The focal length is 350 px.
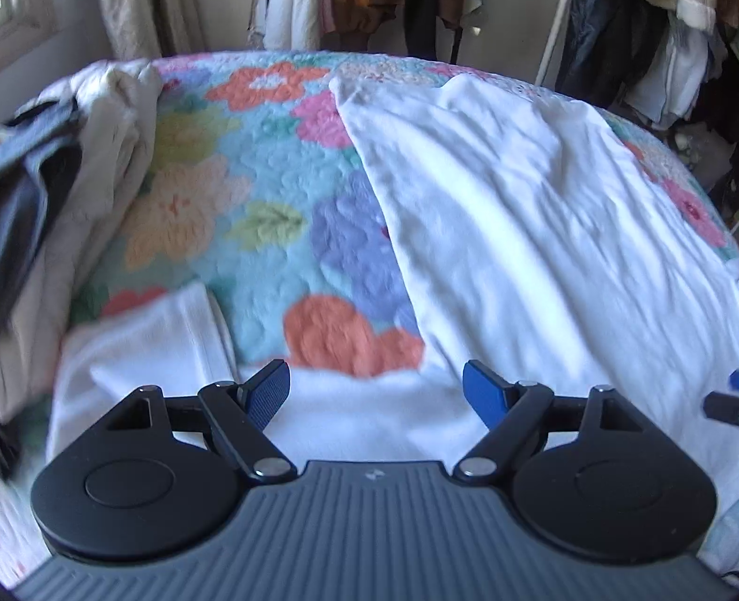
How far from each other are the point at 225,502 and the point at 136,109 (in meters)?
0.387

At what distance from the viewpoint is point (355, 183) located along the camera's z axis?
0.313m

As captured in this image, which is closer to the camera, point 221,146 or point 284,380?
point 284,380

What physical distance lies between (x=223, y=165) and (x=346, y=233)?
0.166 m

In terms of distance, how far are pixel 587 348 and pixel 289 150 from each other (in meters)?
0.338

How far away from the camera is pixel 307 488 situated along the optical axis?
2.21 inches

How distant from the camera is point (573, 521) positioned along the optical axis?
42 mm

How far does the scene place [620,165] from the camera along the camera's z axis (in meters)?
0.400

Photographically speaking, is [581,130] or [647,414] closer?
[647,414]

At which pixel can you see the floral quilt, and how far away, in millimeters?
(255, 219), 284 millimeters

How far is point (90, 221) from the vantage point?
0.747 feet

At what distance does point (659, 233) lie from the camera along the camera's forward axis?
0.322 meters

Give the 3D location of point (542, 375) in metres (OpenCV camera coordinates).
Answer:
(0.122, 0.055, 0.224)

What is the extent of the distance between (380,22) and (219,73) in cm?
48.6

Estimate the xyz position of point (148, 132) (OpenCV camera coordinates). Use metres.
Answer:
(-0.235, -0.174, 0.286)

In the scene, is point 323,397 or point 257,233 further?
point 257,233

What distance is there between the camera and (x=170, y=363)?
7.79 inches

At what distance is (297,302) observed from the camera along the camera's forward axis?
0.243 metres

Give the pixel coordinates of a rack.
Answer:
(650, 50)

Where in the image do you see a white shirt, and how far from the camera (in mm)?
(533, 219), 303 mm
